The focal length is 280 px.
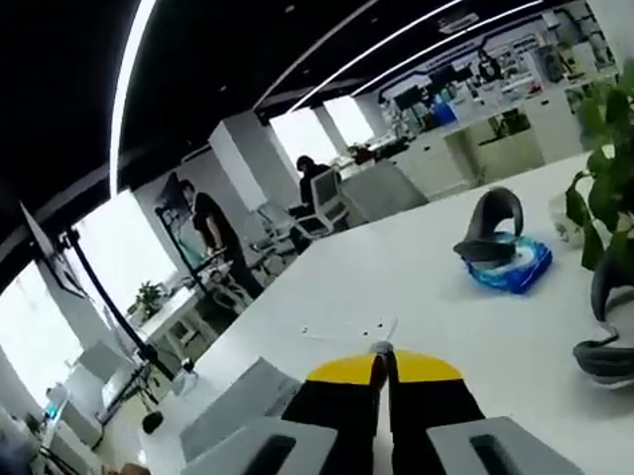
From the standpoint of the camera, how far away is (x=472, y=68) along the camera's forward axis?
4.293 meters

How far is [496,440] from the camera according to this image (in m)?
0.041

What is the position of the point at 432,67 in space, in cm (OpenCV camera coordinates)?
(229.1, -365.3, 486.5)

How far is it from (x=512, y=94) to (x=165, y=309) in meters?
4.238

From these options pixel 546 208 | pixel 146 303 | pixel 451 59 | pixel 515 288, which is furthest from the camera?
pixel 451 59

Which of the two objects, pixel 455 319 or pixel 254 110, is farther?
pixel 254 110

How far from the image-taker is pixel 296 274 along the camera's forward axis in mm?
1113

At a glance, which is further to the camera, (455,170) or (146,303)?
(146,303)

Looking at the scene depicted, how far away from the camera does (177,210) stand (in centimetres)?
199.0

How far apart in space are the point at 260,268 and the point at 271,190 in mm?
1413

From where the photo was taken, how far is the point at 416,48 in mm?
4790

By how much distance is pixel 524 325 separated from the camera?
0.307 metres

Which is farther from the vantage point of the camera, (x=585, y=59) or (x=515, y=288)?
(x=585, y=59)

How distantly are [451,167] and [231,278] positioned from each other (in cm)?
235.3

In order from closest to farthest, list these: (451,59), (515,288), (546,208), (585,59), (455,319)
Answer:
(515,288), (455,319), (546,208), (585,59), (451,59)

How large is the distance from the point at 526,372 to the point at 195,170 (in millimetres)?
5445

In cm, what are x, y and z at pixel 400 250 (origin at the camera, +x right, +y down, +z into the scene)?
(23.2, 3.9, 77.2)

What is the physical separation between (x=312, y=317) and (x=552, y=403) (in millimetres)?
599

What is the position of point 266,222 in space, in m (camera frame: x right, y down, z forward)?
(-0.668, -0.186, 3.654)

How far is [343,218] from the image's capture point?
3.041 m

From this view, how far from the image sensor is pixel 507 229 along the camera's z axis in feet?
1.718

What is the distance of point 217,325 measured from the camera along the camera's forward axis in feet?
9.218

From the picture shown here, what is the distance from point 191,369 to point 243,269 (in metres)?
2.087
